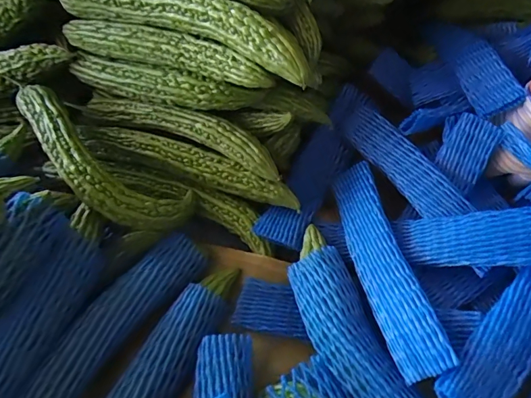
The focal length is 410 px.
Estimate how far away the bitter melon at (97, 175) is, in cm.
46.2
